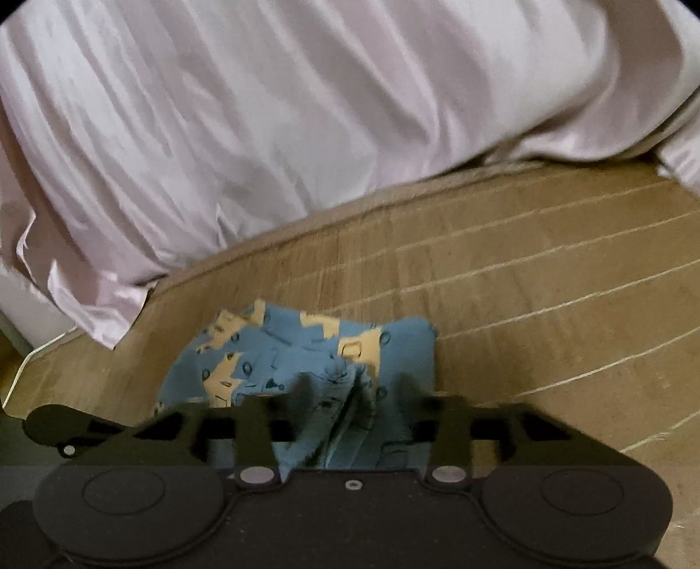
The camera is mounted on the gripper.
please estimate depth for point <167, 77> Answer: 31.4 centimetres
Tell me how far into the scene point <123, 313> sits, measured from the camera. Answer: 49.9 centimetres
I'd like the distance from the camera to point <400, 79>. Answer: 32.8 centimetres
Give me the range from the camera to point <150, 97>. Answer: 34.1 centimetres
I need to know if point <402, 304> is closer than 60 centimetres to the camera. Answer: yes
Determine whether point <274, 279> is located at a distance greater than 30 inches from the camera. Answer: no
